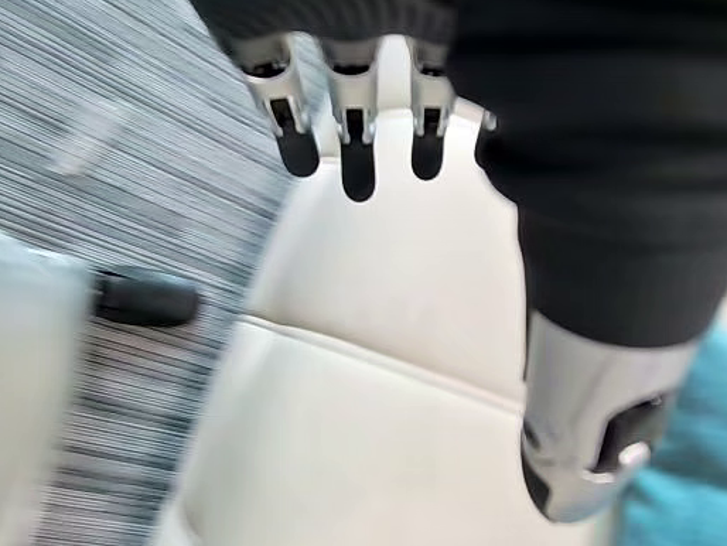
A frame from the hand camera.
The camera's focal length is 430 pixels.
(1) Report the depth value at the spot at (201, 125).
Solution: The distance between the camera and the spot at (201, 125) comes out to 62.3 cm.
(2) Camera-to-spot at (55, 16) range?
Solution: The spot at (55, 16) is at a depth of 57.6 cm.
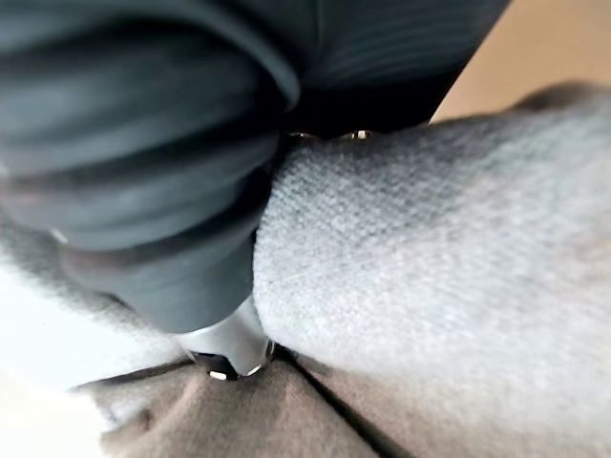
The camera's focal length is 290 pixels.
(3) Report the depth value at the spot at (381, 421).
Solution: The distance between the camera and the spot at (381, 421) comes out to 7.3 cm.
(4) Camera-to-spot at (360, 289) range?
Solution: The spot at (360, 289) is at a depth of 6.3 cm.
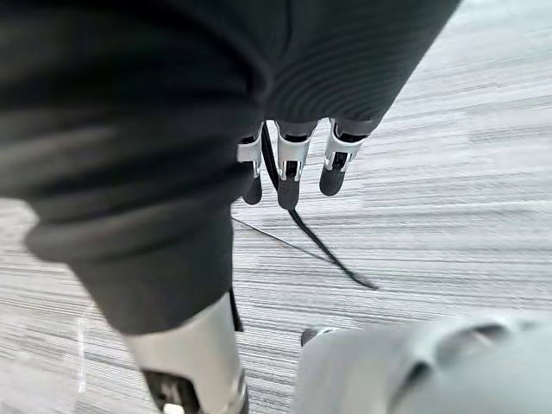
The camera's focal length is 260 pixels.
(5) Report the depth value at the spot at (258, 310).
Solution: The distance between the camera and the spot at (258, 310) comes out to 54.9 cm.
(6) Camera-to-spot at (529, 32) range?
Solution: The spot at (529, 32) is at a depth of 51.8 cm.
